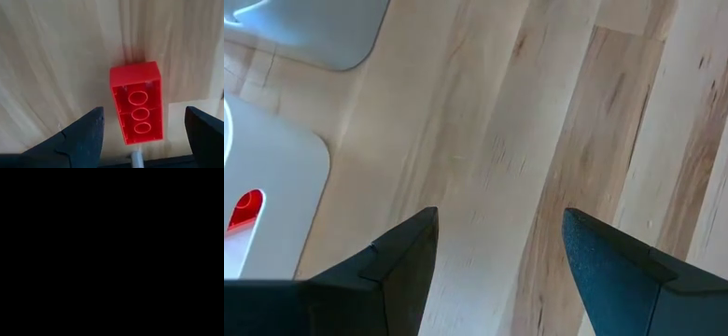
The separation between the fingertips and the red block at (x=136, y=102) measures 19 mm.
